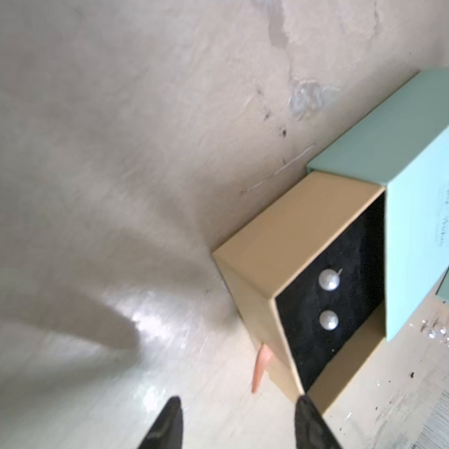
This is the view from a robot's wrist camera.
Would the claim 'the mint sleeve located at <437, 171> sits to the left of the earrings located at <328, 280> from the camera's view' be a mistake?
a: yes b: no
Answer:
a
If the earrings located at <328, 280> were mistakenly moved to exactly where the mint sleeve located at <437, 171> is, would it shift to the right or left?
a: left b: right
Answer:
b
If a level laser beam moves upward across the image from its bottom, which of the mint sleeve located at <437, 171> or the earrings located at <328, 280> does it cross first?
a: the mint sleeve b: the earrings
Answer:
b
